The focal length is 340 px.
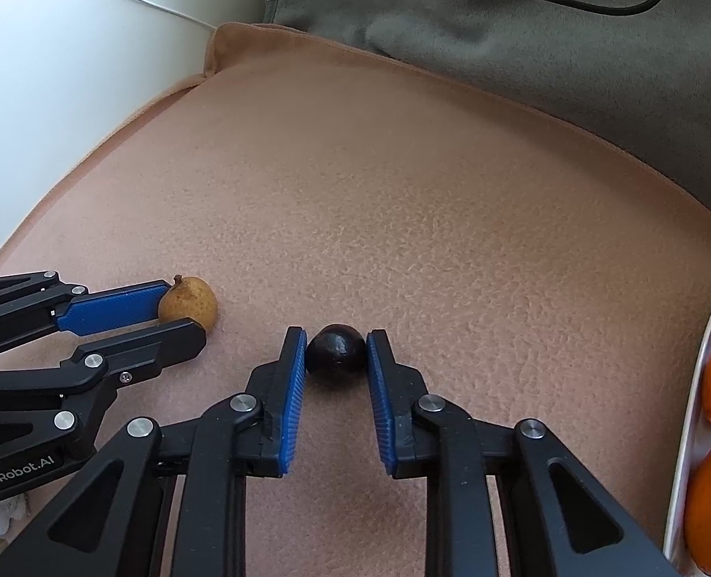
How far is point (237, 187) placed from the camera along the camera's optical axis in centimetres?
18.1

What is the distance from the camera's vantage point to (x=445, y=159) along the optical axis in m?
0.171

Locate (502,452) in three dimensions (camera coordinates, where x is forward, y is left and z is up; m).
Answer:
(0.069, -0.036, -0.040)

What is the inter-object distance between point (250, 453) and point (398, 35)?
264mm

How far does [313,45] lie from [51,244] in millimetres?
275

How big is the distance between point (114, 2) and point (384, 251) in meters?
0.306

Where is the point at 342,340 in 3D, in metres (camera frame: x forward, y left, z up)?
(0.115, 0.004, -0.018)

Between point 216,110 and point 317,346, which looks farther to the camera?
point 216,110

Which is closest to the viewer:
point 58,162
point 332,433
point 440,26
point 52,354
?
point 332,433

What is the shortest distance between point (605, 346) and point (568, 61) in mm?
143

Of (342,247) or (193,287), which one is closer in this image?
(193,287)

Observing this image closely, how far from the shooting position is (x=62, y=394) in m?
0.071

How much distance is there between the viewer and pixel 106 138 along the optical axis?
9.05 inches

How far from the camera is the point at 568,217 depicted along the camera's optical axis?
0.144 m

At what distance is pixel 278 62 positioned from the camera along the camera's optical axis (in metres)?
0.247

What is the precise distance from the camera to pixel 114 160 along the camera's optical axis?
8.75 inches

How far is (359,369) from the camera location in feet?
0.387

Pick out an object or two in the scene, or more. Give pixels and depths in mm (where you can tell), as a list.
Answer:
- white wall (28, 71)
- white plate (694, 400)
- small dark round fruit (335, 356): 114 mm
- brown fruit (190, 300): 129 mm
